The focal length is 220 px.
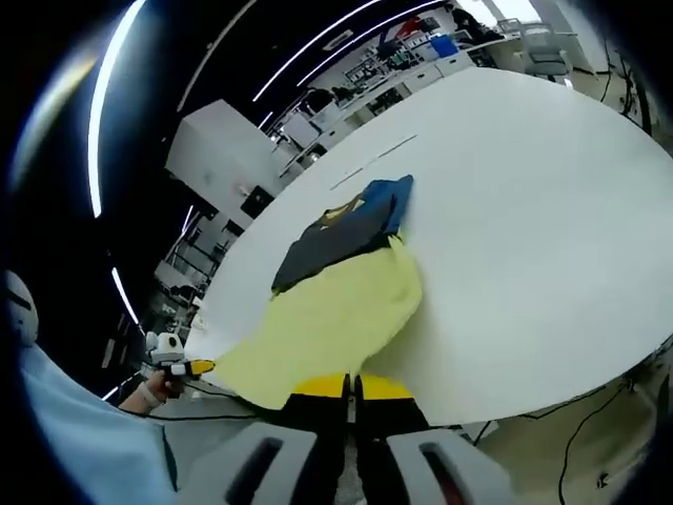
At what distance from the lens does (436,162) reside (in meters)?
0.333

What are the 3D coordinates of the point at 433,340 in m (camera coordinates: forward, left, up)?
(0.181, -0.076, -0.064)

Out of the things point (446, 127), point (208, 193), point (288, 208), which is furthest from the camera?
point (208, 193)

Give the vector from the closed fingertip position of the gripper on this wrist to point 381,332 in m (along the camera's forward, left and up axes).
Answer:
(0.068, -0.019, -0.004)

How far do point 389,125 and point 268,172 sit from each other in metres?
2.543

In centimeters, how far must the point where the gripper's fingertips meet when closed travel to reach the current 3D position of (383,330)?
7.2

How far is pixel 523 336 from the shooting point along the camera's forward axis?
4.89 inches

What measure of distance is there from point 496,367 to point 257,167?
3.155 meters

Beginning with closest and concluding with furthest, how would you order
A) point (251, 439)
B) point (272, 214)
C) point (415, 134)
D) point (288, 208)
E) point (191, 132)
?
point (251, 439), point (415, 134), point (288, 208), point (272, 214), point (191, 132)

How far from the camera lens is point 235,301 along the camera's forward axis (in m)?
0.710

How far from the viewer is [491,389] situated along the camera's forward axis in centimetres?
12.0

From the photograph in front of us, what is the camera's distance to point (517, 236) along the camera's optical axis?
0.168m

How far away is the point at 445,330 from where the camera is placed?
0.178 m

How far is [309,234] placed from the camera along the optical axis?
480 millimetres

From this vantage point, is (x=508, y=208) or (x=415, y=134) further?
(x=415, y=134)

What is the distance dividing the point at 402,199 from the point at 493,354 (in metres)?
0.259

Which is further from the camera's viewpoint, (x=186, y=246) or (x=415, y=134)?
(x=186, y=246)

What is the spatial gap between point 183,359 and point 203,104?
4074 mm

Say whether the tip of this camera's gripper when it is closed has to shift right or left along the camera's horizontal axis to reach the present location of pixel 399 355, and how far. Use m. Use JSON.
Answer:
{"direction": "right", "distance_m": 0.037}

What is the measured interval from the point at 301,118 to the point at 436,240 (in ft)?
8.251

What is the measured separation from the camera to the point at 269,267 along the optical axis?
616 millimetres

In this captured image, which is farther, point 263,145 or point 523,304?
point 263,145

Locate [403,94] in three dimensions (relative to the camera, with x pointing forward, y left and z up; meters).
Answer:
(3.446, -1.142, 3.629)

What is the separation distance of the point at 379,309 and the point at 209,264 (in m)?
6.643

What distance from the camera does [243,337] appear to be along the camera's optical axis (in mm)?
480

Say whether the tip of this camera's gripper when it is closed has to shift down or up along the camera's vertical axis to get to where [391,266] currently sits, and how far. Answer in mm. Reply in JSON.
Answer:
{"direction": "up", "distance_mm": 57}

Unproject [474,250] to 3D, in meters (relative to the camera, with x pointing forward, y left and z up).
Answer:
(0.200, -0.129, 0.018)
